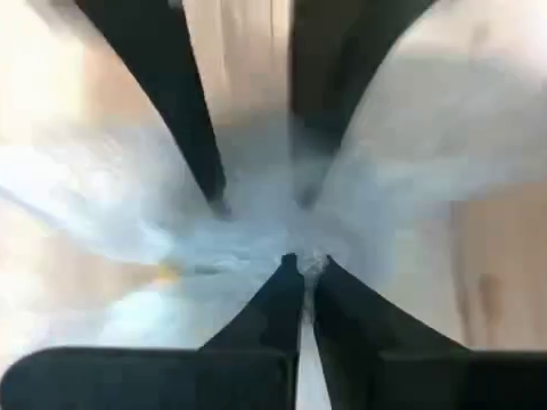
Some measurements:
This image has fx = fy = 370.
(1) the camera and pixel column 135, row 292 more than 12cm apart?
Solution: yes
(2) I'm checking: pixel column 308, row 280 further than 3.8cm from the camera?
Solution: yes
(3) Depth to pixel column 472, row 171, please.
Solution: ~25.5cm
